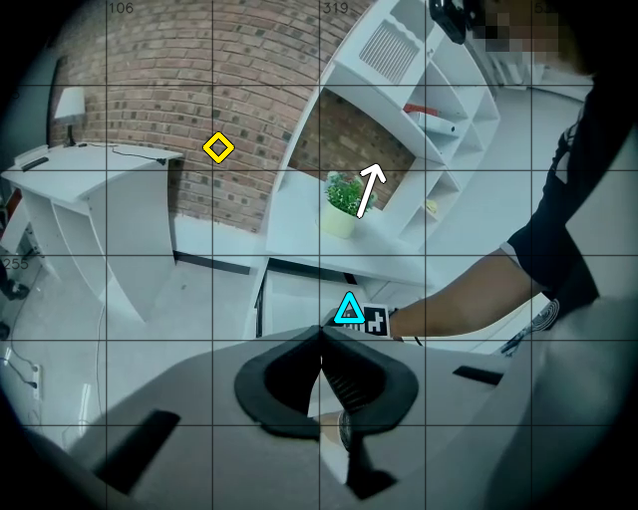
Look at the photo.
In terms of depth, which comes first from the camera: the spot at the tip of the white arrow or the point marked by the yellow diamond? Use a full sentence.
Measured from the camera, the closer of the spot at the tip of the white arrow and the point marked by the yellow diamond is the point marked by the yellow diamond.

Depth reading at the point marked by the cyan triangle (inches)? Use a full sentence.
The point marked by the cyan triangle has a depth from the camera of 11.1 in.

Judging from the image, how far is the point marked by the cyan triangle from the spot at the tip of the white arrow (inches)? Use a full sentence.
A string stretched from the point marked by the cyan triangle to the spot at the tip of the white arrow would measure 36.1 in.

